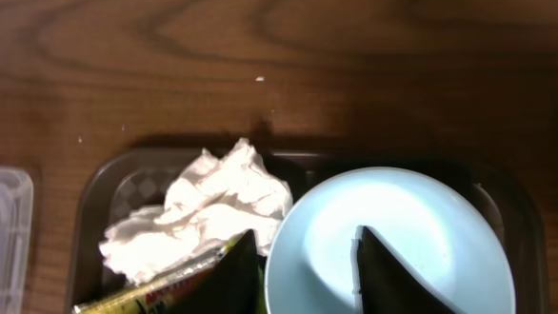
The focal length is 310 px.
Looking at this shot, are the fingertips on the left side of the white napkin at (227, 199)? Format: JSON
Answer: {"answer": false}
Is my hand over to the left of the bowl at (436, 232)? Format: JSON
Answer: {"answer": true}
